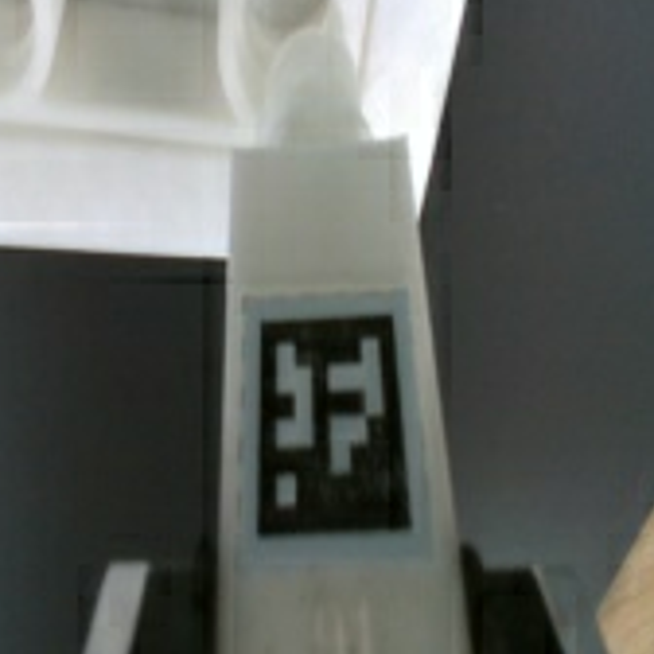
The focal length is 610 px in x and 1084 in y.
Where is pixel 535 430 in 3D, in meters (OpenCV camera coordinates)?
(0.087, 0.024, 0.263)

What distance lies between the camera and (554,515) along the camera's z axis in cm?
29.4

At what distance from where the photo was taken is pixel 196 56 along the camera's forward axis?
0.157m

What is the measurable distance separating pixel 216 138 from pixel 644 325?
175mm

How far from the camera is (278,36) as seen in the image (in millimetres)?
163

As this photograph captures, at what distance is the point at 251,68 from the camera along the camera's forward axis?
0.498ft

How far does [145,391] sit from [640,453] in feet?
0.694

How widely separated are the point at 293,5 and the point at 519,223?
0.093m

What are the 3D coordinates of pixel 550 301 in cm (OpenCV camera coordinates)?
(8.2, -0.5, 22.9)

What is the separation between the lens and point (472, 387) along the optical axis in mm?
247

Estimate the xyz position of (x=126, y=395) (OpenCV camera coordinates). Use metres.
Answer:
(-0.076, 0.014, 0.230)

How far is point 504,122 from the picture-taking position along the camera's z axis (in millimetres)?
192

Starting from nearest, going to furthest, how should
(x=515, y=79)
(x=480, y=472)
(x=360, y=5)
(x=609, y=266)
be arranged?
1. (x=360, y=5)
2. (x=515, y=79)
3. (x=609, y=266)
4. (x=480, y=472)

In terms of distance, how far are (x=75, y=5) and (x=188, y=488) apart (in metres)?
0.134

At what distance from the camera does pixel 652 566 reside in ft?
4.793

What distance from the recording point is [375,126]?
0.153 m

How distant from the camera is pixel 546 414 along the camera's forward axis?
0.851 ft

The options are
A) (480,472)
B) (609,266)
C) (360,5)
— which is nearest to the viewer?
(360,5)

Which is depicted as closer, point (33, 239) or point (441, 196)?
point (33, 239)

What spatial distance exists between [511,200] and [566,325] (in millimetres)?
48

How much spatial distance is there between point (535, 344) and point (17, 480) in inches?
8.14

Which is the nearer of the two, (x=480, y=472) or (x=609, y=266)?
(x=609, y=266)

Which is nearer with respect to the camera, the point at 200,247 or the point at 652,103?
the point at 200,247
